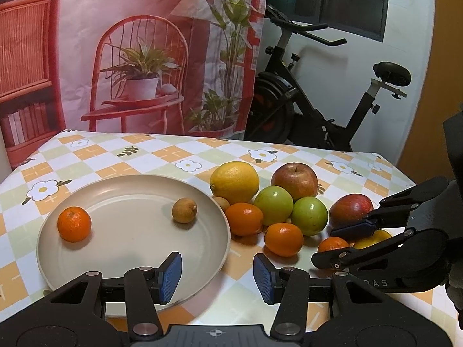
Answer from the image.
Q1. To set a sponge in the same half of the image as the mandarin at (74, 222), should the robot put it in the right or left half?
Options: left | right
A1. left

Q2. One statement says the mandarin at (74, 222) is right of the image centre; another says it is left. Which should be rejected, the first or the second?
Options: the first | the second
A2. the first

